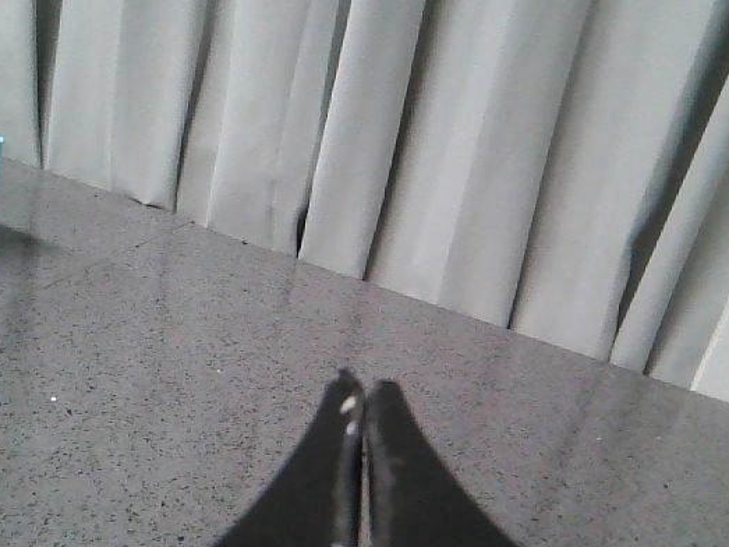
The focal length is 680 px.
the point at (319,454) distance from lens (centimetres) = 8.8
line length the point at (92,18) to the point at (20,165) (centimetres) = 21.4
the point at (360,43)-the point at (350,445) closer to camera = point at (350,445)
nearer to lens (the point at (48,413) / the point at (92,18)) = point at (48,413)
